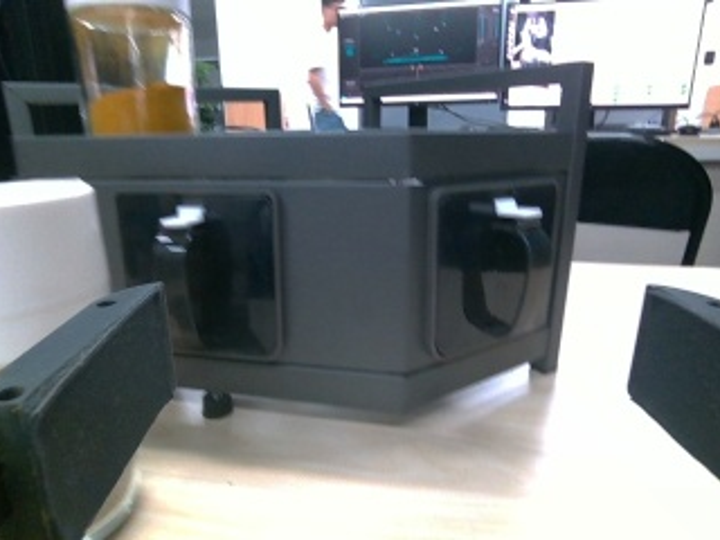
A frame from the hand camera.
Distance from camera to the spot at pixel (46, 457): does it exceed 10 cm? No.
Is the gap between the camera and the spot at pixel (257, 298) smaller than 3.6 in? No.
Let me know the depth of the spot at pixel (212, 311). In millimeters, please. Approximately 217 mm.
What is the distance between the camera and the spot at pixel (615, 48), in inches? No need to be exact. Approximately 65 in.
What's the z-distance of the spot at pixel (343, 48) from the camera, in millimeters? Approximately 1909 mm.
